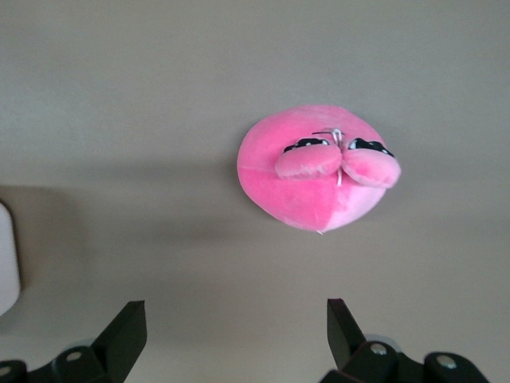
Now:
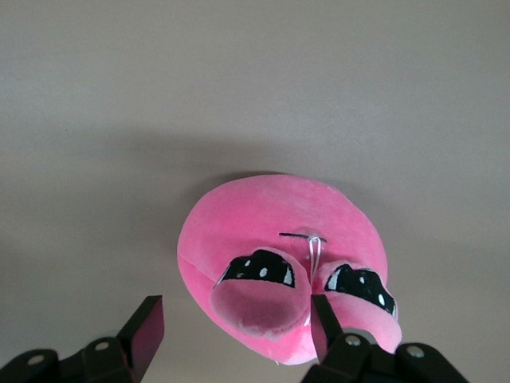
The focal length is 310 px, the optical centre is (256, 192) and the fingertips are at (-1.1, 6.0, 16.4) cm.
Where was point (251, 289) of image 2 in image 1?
[303, 150]
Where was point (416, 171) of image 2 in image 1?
[405, 95]
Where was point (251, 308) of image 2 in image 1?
[306, 157]
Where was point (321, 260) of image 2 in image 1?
[343, 142]
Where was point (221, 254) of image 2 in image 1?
[277, 151]
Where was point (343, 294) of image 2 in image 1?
[360, 149]
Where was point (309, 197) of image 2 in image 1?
[327, 113]
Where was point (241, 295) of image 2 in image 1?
[297, 154]
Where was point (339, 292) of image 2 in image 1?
[358, 148]
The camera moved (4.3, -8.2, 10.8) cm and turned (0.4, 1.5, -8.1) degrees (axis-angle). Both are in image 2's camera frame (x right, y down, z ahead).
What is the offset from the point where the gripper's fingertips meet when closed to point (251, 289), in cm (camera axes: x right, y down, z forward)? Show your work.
Match in image 1: (303, 150)
Lens distortion: small
With the camera's turn undone = (303, 150) rotated by (-0.4, -1.5, 8.1) degrees = (300, 159)
Shift in y = 159 - 289 = -130 px
Pixels from centre = 159 - 192 = -33 px
Depth = (focal length * move down - pixels from centre * move ahead) / shift = (310 * (-8.2) - (-33) * 10.8) / (-130) = (-2542 - (-356.4)) / (-130) = -2185.6 / (-130) = 16.8 cm
Right of the camera = (x - centre x) * depth / focal length = (251 - 256) * 16.8 / 310 = -0.3 cm
Down from the camera = (y - centre y) * depth / focal length = (289 - 192) * 16.8 / 310 = 5.3 cm
From the fingertips = (right, down, depth) - fingertips = (-0.3, 5.3, 16.8) - (-1.1, 6.0, 16.4) = (0.8, -0.7, 0.4) cm
Would closing now pinch that exact spot? yes
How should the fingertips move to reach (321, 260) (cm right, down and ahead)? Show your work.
Match in image 1: (343, 142)
Lens distortion: small
With the camera's turn undone = (343, 142) rotated by (-0.4, -1.5, 8.1) degrees = (340, 157)
Shift in y = 157 - 260 = -103 px
Pixels from centre = 157 - 192 = -35 px
Depth = (focal length * move down - pixels from centre * move ahead) / shift = (310 * (-8.2) - (-35) * 10.8) / (-103) = (-2542 - (-378)) / (-103) = -2164 / (-103) = 21.0 cm
Right of the camera = (x - centre x) * depth / focal length = (321 - 256) * 21.0 / 310 = 4.4 cm
Down from the camera = (y - centre y) * depth / focal length = (260 - 192) * 21.0 / 310 = 4.6 cm
From the fingertips = (right, down, depth) - fingertips = (4.4, 4.6, 21.0) - (-1.1, 6.0, 16.4) = (5.5, -1.4, 4.6) cm
Would closing now pinch that exact spot? no
